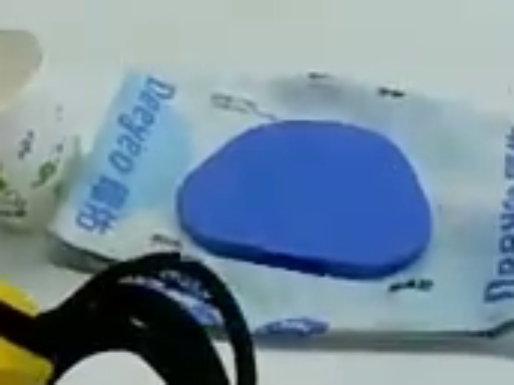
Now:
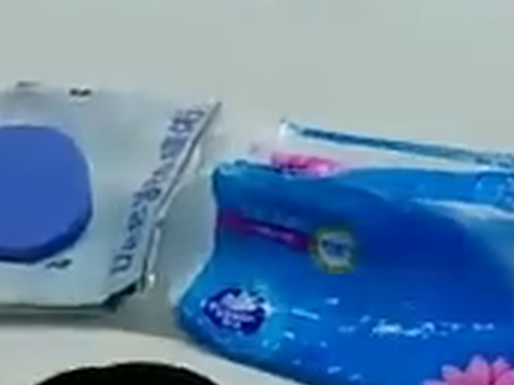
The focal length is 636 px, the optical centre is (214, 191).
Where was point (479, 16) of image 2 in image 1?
out of view
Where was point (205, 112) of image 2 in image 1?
out of view
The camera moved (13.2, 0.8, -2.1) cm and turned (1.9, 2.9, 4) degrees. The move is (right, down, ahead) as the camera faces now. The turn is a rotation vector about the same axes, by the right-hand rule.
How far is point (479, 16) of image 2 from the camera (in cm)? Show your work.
Same point in image 1: out of view, so can't triangulate
Depth ≈ 30.4 cm
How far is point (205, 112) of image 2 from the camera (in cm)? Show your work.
Same point in image 1: out of view, so can't triangulate
Depth ≈ 27.9 cm
